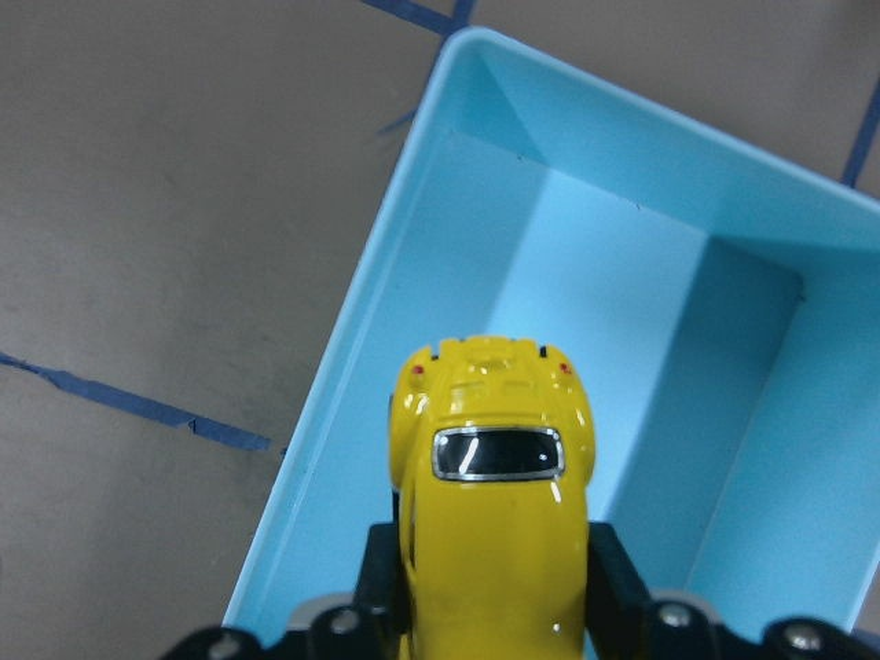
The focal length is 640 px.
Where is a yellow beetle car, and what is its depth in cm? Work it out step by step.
Location: (492, 447)
Edge pixels: (398, 498), (585, 498)
Size in pixels = 585 − 398 = 187 px
Actual size ≈ 4.1 cm
Distance from the camera = focal length × actual size / size in pixels = 640 × 4.1 / 187 = 14.0 cm
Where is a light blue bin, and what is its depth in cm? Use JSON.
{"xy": [560, 212], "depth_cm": 33.5}
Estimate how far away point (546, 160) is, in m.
0.326
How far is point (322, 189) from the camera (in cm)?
32.6
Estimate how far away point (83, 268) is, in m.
0.320
